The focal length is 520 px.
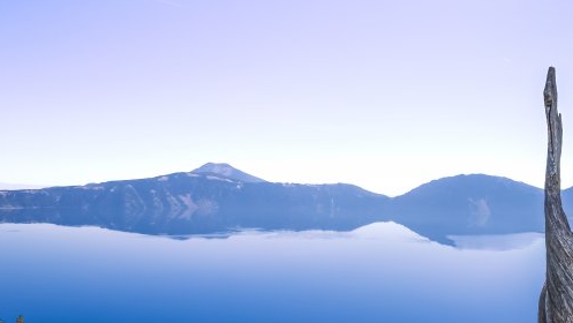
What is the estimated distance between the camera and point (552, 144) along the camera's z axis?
7461 millimetres

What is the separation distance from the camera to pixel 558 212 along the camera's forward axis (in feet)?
24.0

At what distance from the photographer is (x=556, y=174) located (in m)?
7.14

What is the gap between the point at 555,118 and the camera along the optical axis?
7.54 m

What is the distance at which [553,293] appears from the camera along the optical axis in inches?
274
